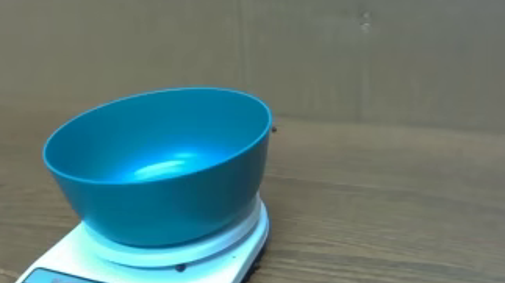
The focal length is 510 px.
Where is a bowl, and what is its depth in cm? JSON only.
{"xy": [157, 158], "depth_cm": 45.3}
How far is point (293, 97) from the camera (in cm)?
63.6
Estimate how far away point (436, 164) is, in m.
0.50
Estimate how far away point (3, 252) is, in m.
0.45
